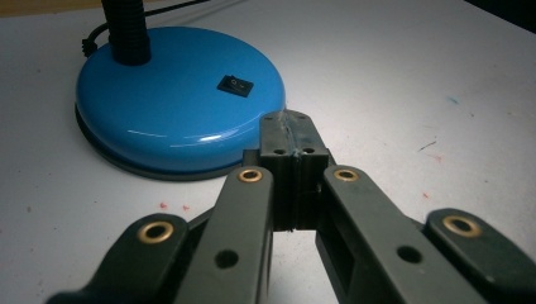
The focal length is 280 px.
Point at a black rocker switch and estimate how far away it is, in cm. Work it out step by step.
Pixel: (237, 85)
Edges: (221, 80), (249, 91)
Span in the image = √((249 - 221)² + (91 - 80)²) = 30 px
Actual span ≈ 2.1 cm
Distance = focal length · actual span / span in the image = 280 · 2.1 / 30 = 19.6 cm
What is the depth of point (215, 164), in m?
0.16
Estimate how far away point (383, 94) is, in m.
0.26
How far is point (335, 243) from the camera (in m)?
0.07
